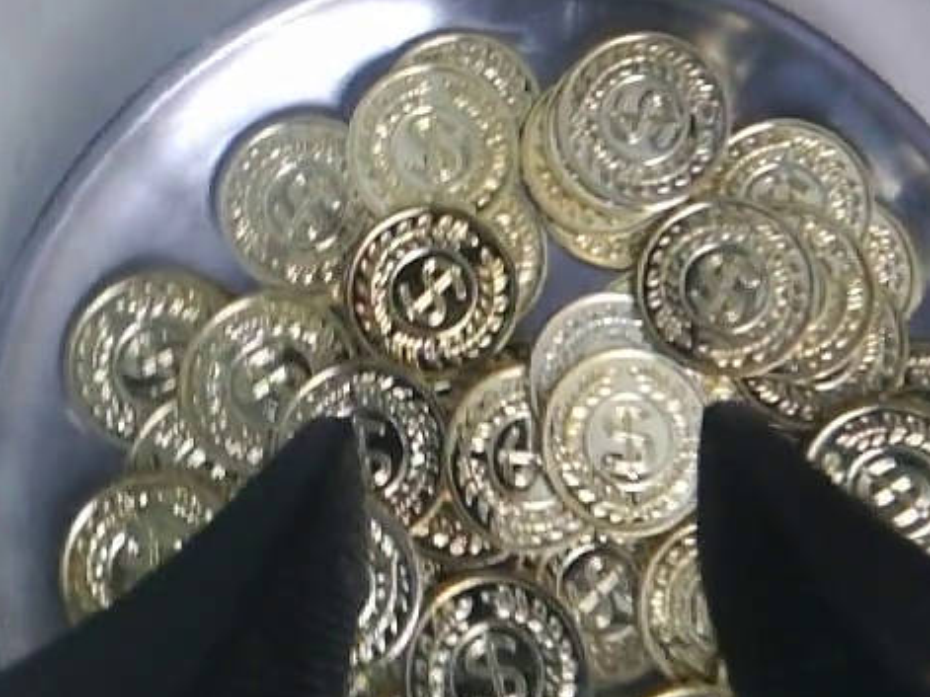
Measured along the approach axis, the fingertips are short of the coin @ (x=131, y=332) by 71 millimeters.
The side of the gripper that the plate @ (x=131, y=208) is on is the left.
The gripper's remaining advance to be level with the plate @ (x=131, y=208) is 81 millimeters.
The coin @ (x=131, y=332) lies to the gripper's left.
